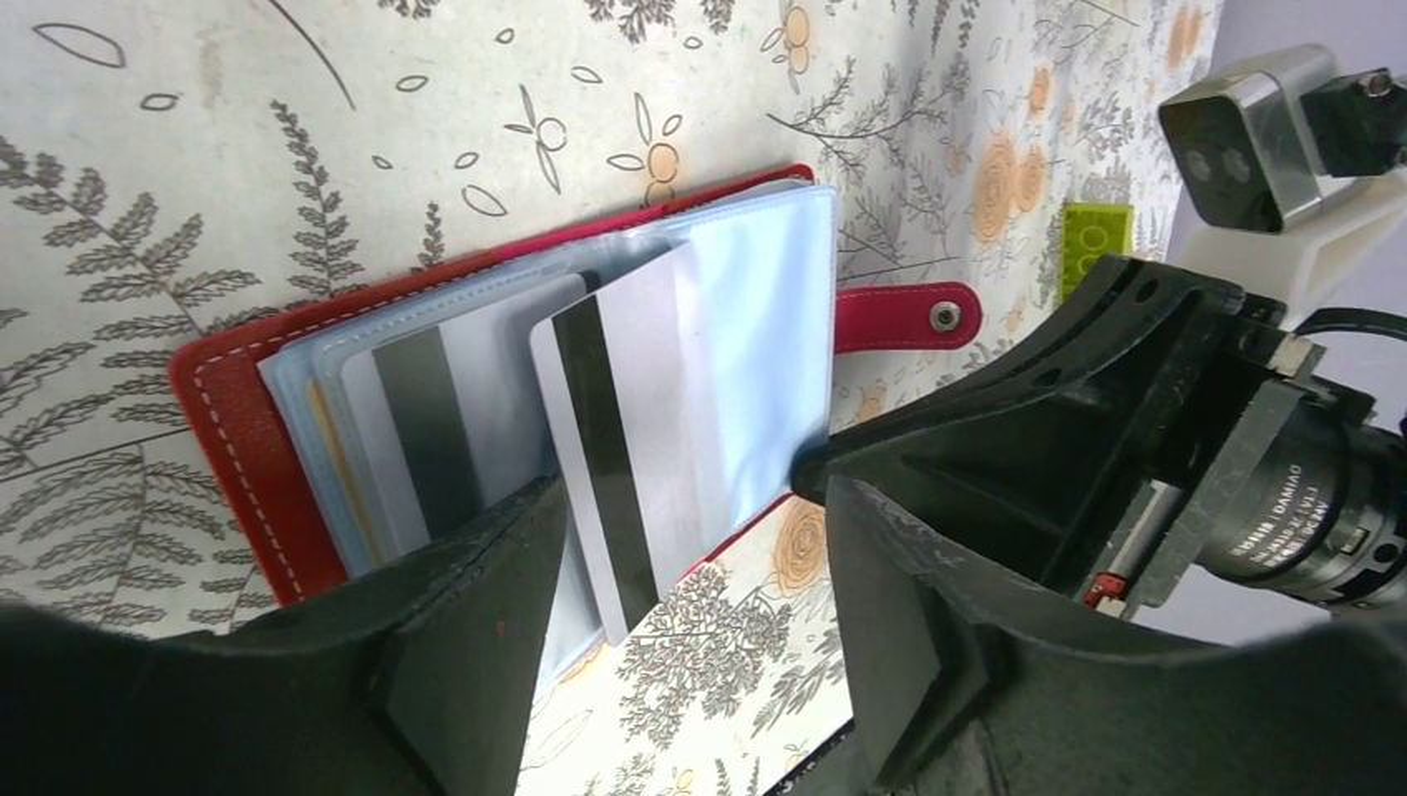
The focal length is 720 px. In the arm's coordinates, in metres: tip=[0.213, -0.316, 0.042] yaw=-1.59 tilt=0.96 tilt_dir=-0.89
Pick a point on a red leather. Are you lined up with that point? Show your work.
Red leather: at (218, 382)
Spot straight below the gripper: (629, 468)
Offset right in the image ≈ -0.073 m
Offset up in the image ≈ 0.033 m
Image right, in the arm's axes = (cos(yaw), sin(yaw)) = (cos(-1.59), sin(-1.59)) = (-0.019, -1.000)
Image up, in the arm's axes = (-sin(yaw), cos(yaw)) = (1.000, -0.019)
Move = offset right × image right + offset up × image up = -0.073 × (-0.019, -1.000) + 0.033 × (1.000, -0.019) = (0.034, 0.072) m
New position = tip + move = (0.213, -0.316) + (0.034, 0.072) = (0.247, -0.244) m
Length of the move = √(0.034² + 0.072²) = 0.080 m
Lined up (within 0.02 m)? 0.080 ≥ 0.02, so no
